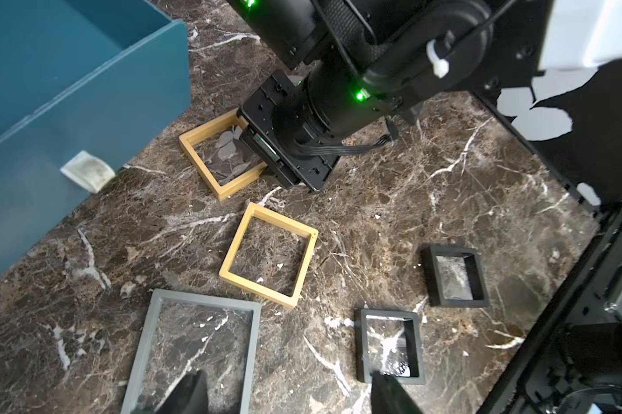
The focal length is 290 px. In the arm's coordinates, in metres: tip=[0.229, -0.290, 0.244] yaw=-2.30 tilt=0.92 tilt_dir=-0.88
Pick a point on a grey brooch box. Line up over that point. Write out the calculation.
Grey brooch box: pixel (201, 343)
Going straight down, the gripper lands at: (250, 374)
Gap right in the image: about -0.050 m
Gap up in the image: about 0.026 m
Image right, in the arm's axes = (cos(yaw), sin(yaw)) = (cos(-2.30), sin(-2.30)) = (-0.666, -0.746)
Image up, in the arm's axes = (-sin(yaw), cos(yaw)) = (0.746, -0.666)
Move = gap right * image right + gap up * image up = -0.050 * (-0.666, -0.746) + 0.026 * (0.746, -0.666) = (0.053, 0.020) m
New position = tip + move = (0.229, -0.290) + (0.053, 0.020) = (0.282, -0.270) m
Length of the move = sqrt(0.053^2 + 0.020^2) = 0.057 m
Lined up before the move (within 0.02 m)? 0.057 >= 0.02, so no
